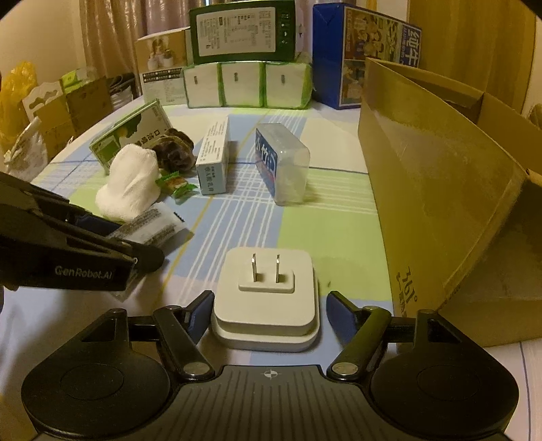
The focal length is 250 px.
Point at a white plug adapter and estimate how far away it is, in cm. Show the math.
Position in the image: (266, 297)
Endpoints: (215, 297), (317, 301)
Size in pixels = sqrt((317 - 215)^2 + (301 - 297)^2) = 102 px
Actual size: about 5.1 cm
Depth = focal length * actual size / size in pixels = 250 * 5.1 / 102 = 12.5 cm
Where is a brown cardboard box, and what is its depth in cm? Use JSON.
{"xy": [454, 163], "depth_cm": 8.9}
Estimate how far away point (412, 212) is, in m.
0.143
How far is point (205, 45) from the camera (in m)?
0.377
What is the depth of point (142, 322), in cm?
8.2
